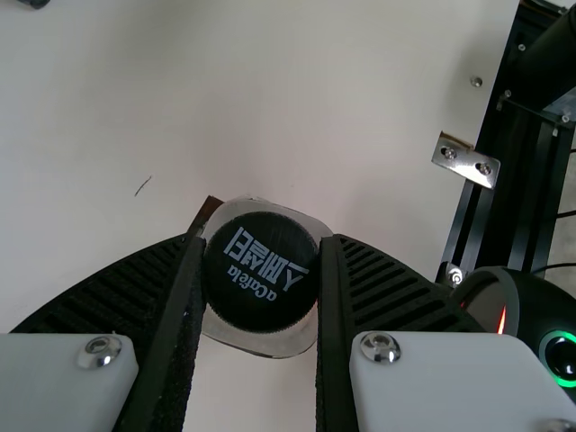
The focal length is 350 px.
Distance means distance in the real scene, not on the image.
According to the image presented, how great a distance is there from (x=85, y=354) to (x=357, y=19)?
1.378 feet

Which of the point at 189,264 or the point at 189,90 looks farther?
the point at 189,90

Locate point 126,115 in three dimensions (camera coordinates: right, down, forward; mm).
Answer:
(-154, -91, 333)

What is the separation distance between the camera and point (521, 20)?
0.414 metres

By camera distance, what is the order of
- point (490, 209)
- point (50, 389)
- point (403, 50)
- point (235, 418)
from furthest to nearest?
point (403, 50)
point (490, 209)
point (235, 418)
point (50, 389)

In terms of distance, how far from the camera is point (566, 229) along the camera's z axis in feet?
1.151

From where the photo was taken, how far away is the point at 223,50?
0.362 meters

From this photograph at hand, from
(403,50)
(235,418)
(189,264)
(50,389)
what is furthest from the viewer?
(403,50)

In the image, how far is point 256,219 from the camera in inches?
4.61

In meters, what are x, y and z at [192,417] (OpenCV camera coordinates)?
(-0.075, 0.161, 0.272)

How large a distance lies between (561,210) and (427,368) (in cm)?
39.1

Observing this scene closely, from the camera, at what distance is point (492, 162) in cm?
36.0

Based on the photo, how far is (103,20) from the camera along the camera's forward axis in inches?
14.08

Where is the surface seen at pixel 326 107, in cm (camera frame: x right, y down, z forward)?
(3.9, -10.5, 35.6)

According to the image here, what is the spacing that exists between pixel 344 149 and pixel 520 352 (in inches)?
11.57

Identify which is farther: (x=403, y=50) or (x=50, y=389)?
(x=403, y=50)

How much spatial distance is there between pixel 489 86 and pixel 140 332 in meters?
0.430

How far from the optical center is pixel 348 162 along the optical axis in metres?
0.343

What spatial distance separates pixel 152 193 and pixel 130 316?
0.827 feet

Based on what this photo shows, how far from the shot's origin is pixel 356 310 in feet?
0.292

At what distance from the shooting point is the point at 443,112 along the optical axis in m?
0.369

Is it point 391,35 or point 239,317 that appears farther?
point 391,35

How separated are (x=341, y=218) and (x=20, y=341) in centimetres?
28.0
